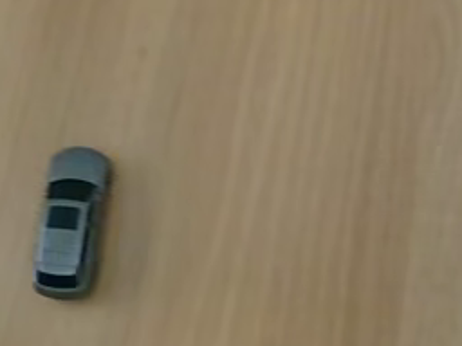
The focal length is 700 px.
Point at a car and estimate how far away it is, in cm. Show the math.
Location: (82, 170)
Edge pixels: (59, 298), (83, 149)
Apparent size = √((83 - 59)² + (298 - 149)²) = 151 px
Actual size ≈ 6.7 cm
Depth = focal length × actual size / apparent size = 700 × 6.7 / 151 = 31.1 cm
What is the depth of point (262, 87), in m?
0.316
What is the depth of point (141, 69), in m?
0.329
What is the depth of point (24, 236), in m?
0.319
